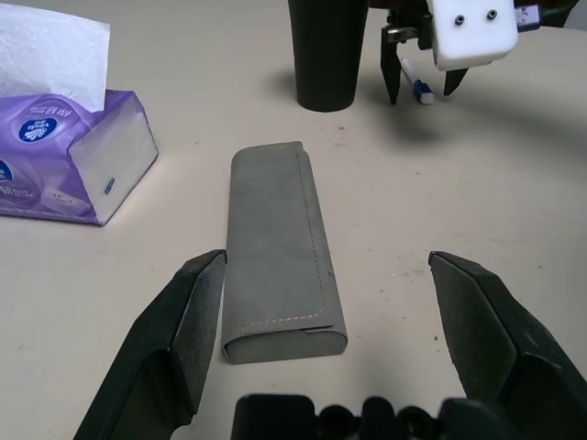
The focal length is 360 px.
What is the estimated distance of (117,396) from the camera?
6.4 cm

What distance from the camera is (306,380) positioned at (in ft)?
0.553

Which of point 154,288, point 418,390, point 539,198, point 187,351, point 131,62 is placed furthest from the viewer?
point 131,62

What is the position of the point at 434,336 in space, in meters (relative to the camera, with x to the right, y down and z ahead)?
(0.072, 0.060, 0.182)

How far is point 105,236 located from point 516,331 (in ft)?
0.793

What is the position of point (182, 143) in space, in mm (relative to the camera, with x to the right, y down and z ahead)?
(-100, -69, 323)

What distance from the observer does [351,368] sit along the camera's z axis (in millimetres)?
172

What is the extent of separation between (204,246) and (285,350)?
9.4cm

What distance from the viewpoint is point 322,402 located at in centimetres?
16.1

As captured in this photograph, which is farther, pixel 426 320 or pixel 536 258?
pixel 536 258

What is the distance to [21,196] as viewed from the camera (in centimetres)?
23.8

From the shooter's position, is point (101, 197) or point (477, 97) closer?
point (101, 197)

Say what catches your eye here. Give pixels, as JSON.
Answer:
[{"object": "glasses case", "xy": [281, 247]}]

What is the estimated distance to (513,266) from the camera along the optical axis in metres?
0.213

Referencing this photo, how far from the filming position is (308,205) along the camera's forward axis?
21.9cm

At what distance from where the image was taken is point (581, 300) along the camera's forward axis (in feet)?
0.637

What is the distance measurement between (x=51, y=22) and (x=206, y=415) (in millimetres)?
252

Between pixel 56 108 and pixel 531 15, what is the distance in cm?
32.0
